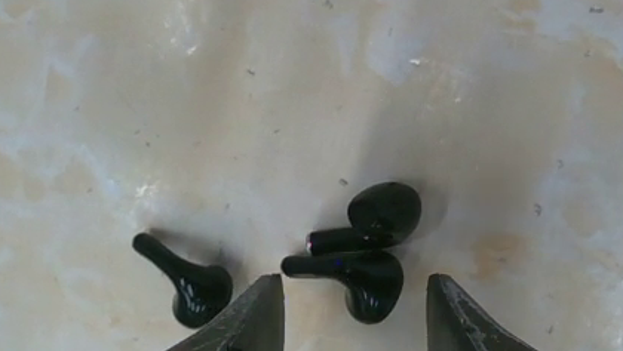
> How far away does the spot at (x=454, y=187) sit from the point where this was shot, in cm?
Relative to the camera, the spot at (x=454, y=187) sits at a depth of 15.4 cm.
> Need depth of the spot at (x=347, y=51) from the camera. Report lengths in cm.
The spot at (x=347, y=51) is at a depth of 15.7 cm.
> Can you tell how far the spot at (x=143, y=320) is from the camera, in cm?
The range from the camera to the spot at (x=143, y=320) is 18.6 cm.
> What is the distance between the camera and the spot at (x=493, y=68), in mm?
The spot at (x=493, y=68) is at a depth of 147 mm.
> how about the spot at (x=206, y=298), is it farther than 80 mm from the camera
Yes.
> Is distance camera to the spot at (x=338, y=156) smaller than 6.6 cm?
No.
